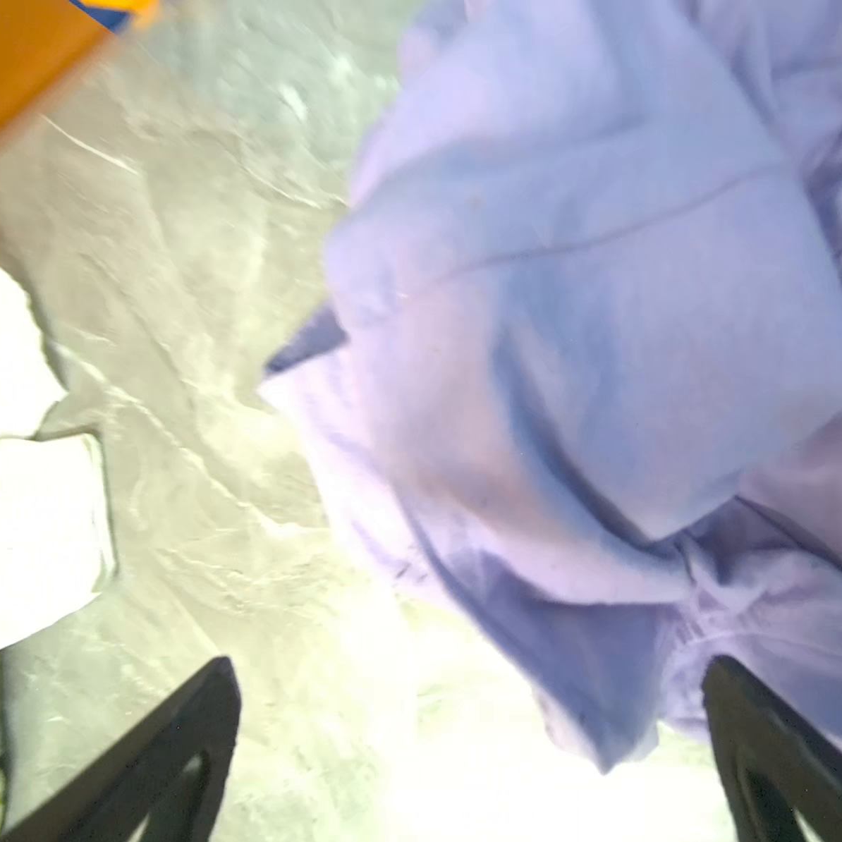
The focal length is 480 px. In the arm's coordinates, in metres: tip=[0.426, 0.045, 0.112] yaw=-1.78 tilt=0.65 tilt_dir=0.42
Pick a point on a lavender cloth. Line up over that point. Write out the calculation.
Lavender cloth: at (728, 354)
Where the gripper would land: (518, 618)
Offset right in the image ≈ 0.049 m
Offset up in the image ≈ 0.061 m
Image right, in the arm's axes = (cos(yaw), sin(yaw)) = (cos(-1.78), sin(-1.78)) = (-0.208, -0.978)
Image up, in the arm's axes = (-sin(yaw), cos(yaw)) = (0.978, -0.208)
Move = offset right × image right + offset up × image up = 0.049 × (-0.208, -0.978) + 0.061 × (0.978, -0.208) = (0.049, -0.061) m
New position = tip + move = (0.426, 0.045) + (0.049, -0.061) = (0.475, -0.016) m
Length of the move = √(0.049² + (-0.061)²) = 0.078 m
Lined up already (within 0.02 m)? 0.078 ≥ 0.02, so no
